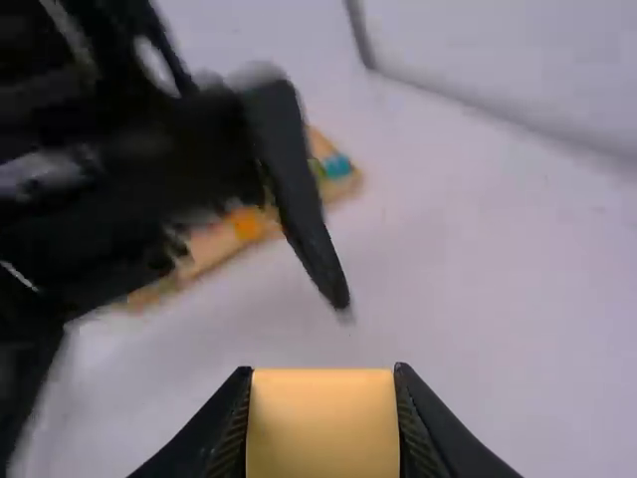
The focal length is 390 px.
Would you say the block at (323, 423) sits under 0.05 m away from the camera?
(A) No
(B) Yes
(A) No

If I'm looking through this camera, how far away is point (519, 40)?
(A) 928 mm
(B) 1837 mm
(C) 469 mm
(C) 469 mm

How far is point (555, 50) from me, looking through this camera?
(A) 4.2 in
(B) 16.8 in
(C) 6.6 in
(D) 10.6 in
(B) 16.8 in

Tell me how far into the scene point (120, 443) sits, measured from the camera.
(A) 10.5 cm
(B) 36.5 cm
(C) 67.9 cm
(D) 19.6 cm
(B) 36.5 cm

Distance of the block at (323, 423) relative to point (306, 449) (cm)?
0.6 cm

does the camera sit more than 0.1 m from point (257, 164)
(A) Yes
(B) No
(A) Yes

